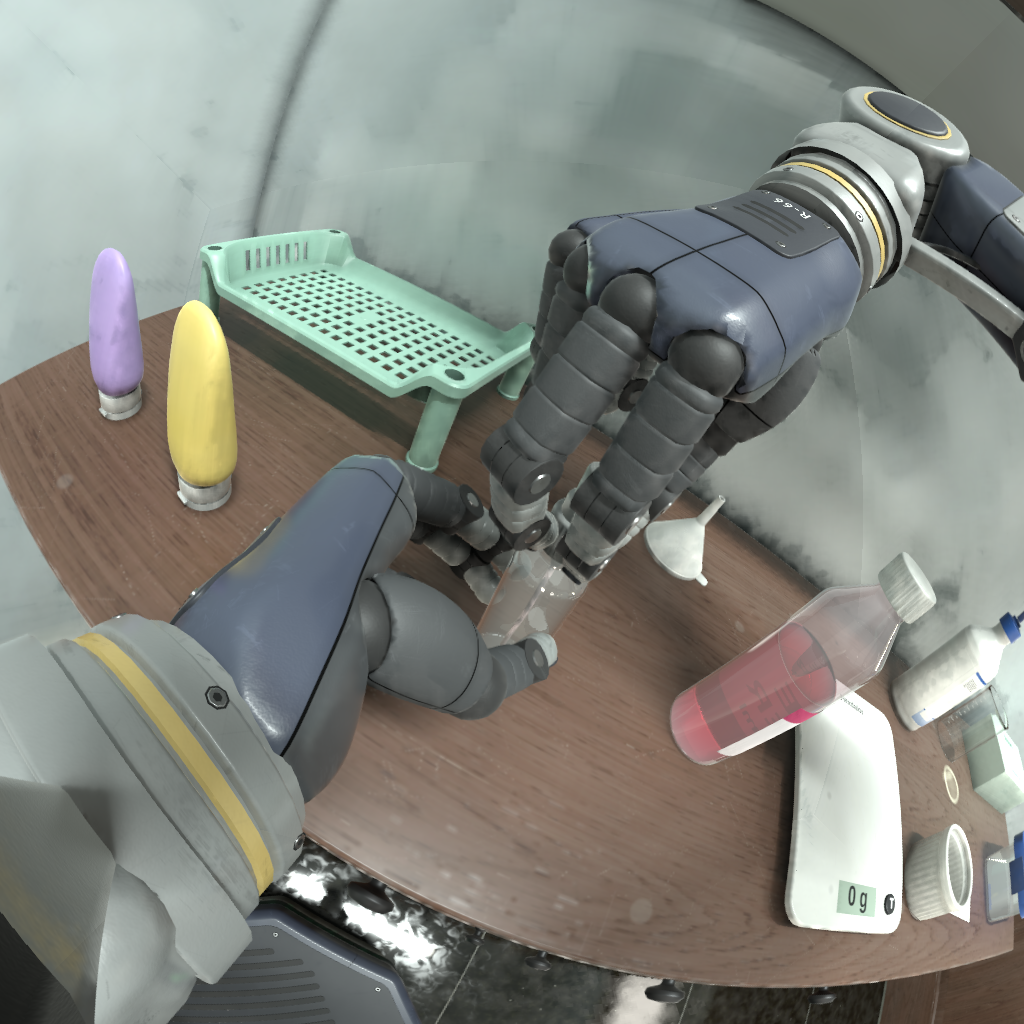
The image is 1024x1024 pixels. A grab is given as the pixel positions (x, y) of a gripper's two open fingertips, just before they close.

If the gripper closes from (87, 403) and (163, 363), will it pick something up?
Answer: No

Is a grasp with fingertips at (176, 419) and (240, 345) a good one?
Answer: Yes

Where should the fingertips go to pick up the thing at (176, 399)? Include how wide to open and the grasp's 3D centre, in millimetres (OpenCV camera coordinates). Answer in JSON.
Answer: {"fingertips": [[161, 395], [232, 358]], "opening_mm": 42, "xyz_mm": [-137, -59, 155]}

